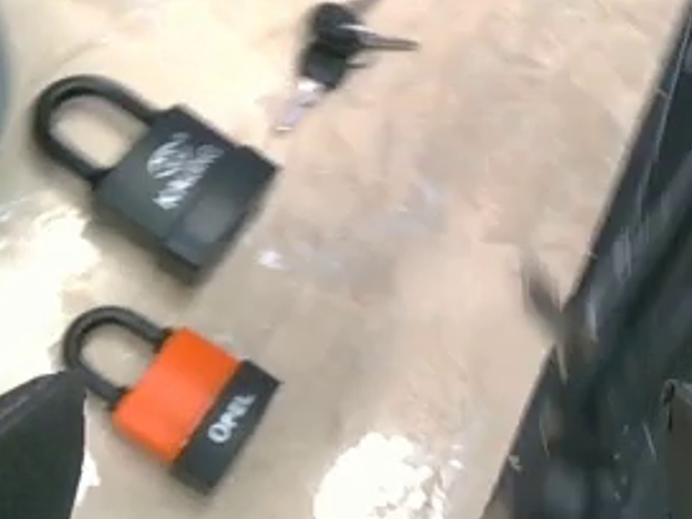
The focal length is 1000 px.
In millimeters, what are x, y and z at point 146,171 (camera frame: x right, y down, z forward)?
(-71, -32, 364)

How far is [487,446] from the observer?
0.399 m

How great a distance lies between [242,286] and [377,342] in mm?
58

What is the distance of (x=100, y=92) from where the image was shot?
1.267 ft

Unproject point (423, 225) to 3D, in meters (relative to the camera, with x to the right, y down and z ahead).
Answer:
(0.034, -0.015, 0.429)

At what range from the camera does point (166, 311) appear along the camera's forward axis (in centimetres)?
37.3

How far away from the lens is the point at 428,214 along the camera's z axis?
43.2 centimetres

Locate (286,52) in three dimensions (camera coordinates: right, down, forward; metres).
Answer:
(-0.026, -0.091, 0.438)

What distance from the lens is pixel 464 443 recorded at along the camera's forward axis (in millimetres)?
395

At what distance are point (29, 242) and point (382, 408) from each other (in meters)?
0.145

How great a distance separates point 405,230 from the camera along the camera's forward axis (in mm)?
425

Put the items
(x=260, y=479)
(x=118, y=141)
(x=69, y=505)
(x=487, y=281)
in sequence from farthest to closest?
(x=487, y=281), (x=118, y=141), (x=260, y=479), (x=69, y=505)

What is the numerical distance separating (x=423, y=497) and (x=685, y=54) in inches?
9.21

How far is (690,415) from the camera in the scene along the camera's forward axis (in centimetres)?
12.8

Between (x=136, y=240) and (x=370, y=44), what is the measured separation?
0.497 feet

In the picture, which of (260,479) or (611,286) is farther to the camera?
(260,479)

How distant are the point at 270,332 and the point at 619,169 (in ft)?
0.673

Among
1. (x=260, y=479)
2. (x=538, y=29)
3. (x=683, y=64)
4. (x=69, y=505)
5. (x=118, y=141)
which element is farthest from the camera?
(x=538, y=29)

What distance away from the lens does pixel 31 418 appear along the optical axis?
130 mm

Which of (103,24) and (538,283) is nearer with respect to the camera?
(103,24)

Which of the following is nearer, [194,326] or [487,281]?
[194,326]

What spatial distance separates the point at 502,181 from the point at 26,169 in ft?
0.675

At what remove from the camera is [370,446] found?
381 millimetres
